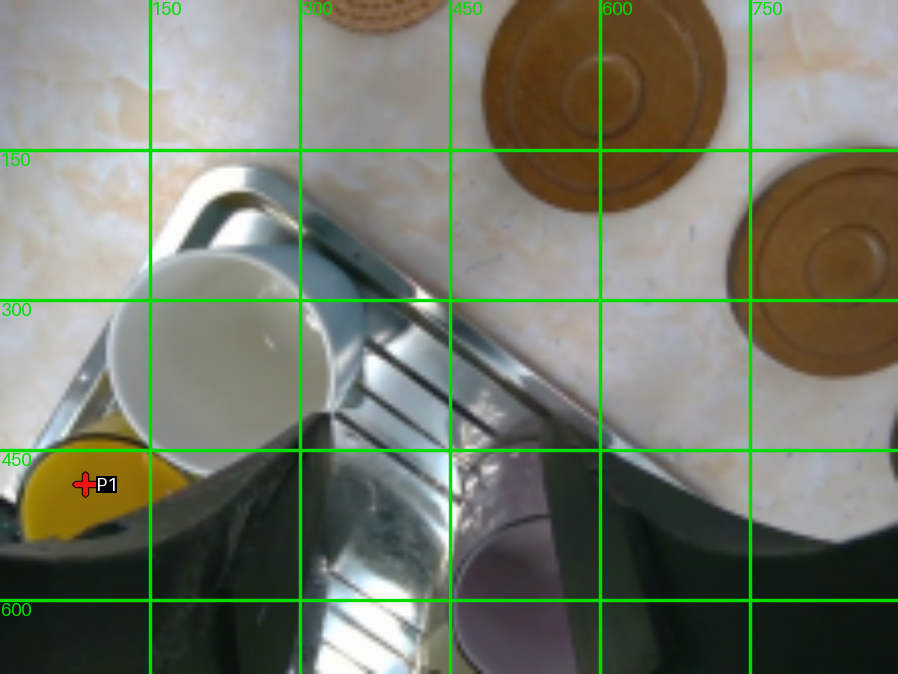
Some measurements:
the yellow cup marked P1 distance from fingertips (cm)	17.1
